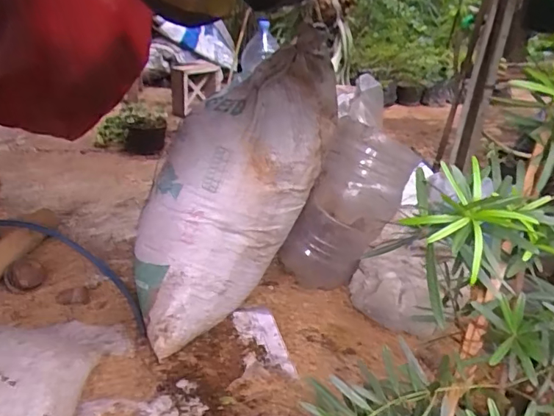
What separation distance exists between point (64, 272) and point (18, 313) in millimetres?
164

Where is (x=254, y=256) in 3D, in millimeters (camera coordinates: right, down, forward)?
(-53, 113, 1169)

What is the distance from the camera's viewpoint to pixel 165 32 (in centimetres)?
253.0

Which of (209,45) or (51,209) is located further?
(209,45)

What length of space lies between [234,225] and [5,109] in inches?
23.82

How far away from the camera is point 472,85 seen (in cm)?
163.3

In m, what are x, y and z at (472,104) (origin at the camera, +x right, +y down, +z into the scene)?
(0.643, -0.343, 1.637)

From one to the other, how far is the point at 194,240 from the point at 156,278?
0.124 meters

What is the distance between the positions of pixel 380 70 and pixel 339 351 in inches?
70.03

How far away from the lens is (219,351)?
1153mm

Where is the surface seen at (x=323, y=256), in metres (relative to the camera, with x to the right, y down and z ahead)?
(0.123, 0.127, 1.307)

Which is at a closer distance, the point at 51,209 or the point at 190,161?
the point at 190,161

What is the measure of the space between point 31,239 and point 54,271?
0.100m

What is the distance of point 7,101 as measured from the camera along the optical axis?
1134 mm

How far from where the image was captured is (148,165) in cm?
178.9

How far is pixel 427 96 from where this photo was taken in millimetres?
2640

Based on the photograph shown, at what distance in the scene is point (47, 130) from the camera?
4.168ft

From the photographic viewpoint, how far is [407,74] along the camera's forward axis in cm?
261.4

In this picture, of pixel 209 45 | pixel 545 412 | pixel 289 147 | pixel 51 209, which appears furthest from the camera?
pixel 209 45

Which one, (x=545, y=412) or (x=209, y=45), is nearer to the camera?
(x=545, y=412)

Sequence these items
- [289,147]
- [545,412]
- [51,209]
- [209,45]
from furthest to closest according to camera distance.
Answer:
[209,45], [51,209], [289,147], [545,412]

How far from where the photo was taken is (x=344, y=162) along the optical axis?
1231mm

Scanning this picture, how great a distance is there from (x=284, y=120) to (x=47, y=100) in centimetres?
56.6
